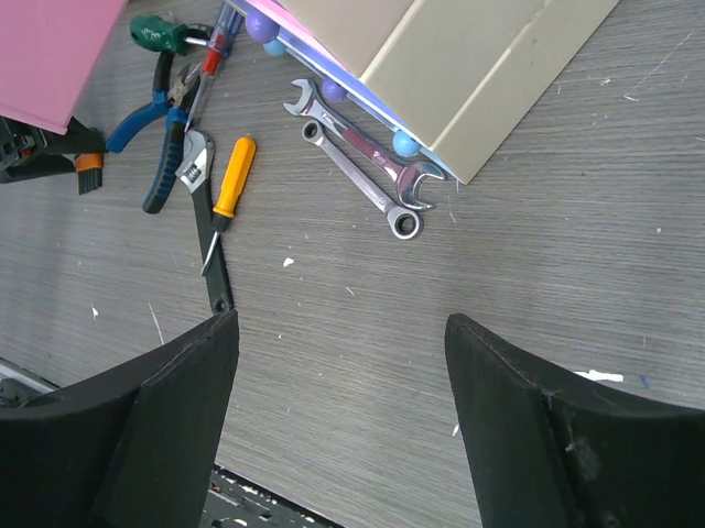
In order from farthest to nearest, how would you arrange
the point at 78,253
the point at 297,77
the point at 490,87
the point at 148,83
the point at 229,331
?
the point at 78,253
the point at 148,83
the point at 297,77
the point at 490,87
the point at 229,331

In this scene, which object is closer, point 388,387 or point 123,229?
point 388,387

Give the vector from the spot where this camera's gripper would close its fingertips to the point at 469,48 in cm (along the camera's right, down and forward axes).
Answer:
(5.7, -11.5, 4.0)

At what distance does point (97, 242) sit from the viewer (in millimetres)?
506

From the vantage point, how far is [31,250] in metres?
0.579

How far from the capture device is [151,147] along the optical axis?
1.541 feet

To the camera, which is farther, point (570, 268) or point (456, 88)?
point (570, 268)

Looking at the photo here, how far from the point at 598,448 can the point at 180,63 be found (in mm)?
515

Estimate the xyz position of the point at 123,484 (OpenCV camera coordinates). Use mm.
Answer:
(-38, 37, 74)

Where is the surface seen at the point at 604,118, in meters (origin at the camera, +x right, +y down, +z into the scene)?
(0.156, -0.092, 0.260)

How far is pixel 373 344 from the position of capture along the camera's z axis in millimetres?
323

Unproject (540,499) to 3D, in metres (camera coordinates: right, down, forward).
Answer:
(0.035, 0.041, 0.076)

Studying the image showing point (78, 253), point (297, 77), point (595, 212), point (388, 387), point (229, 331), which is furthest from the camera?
point (78, 253)

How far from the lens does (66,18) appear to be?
22.0 centimetres

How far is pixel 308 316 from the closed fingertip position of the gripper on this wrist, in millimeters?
206

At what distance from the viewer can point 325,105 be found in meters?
0.359

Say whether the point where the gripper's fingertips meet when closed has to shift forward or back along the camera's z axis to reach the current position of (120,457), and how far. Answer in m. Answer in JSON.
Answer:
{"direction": "back", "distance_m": 0.077}

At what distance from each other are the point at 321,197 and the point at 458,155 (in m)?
0.135

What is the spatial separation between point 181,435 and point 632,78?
0.986 feet

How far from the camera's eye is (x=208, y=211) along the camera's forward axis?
16.09 inches

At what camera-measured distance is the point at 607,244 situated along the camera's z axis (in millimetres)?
254

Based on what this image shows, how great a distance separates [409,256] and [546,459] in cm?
24.5

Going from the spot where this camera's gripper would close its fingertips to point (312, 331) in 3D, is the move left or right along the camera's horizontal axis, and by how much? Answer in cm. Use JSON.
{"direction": "left", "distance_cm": 2.5}

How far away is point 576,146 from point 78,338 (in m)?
0.545

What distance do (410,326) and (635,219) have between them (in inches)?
6.03

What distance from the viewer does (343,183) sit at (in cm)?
34.7

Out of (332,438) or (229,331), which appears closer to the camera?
(229,331)
